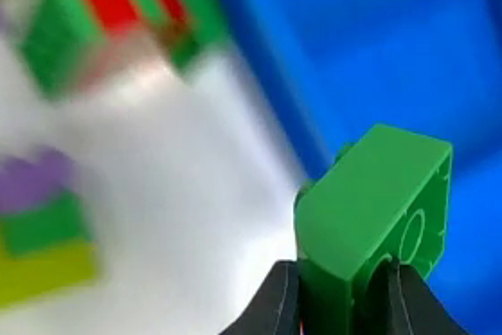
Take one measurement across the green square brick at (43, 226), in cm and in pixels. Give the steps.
Actual size ≈ 3.2 cm
Edge pixels: (4, 240), (81, 214)
Apparent size = √((81 − 4)² + (240 − 214)²) = 81 px
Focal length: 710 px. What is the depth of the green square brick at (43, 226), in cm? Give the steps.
Distance from the camera = focal length × actual size / apparent size = 710 × 3.2 / 81 = 28.0 cm
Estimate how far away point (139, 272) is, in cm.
33.0
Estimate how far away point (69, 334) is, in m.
0.320
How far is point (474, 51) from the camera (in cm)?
37.4
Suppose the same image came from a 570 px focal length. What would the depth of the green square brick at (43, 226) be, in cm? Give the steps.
Distance from the camera = focal length × actual size / apparent size = 570 × 3.2 / 81 = 22.5 cm
